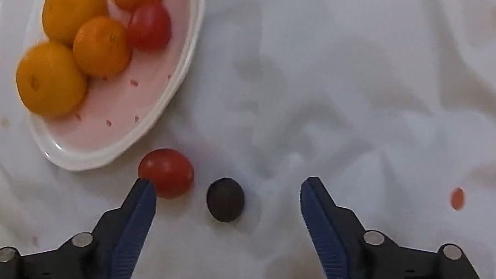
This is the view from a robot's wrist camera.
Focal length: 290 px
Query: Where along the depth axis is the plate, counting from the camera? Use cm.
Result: Roughly 15.5 cm.
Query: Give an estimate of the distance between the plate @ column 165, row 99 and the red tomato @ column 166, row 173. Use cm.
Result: Roughly 4.1 cm.
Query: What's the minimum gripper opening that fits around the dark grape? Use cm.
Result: Roughly 2.1 cm.
